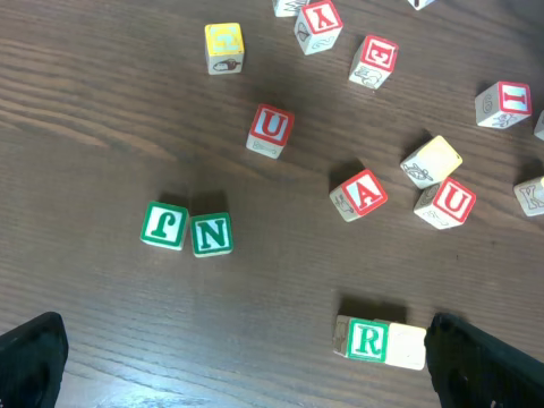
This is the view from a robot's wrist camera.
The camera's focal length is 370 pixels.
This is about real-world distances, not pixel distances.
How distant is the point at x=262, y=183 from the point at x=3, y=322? About 22.9 cm
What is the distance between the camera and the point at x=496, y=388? About 6.9 cm
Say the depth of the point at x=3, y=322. About 26.1 cm
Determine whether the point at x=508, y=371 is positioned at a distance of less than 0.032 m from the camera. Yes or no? No
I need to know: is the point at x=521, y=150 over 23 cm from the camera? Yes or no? Yes
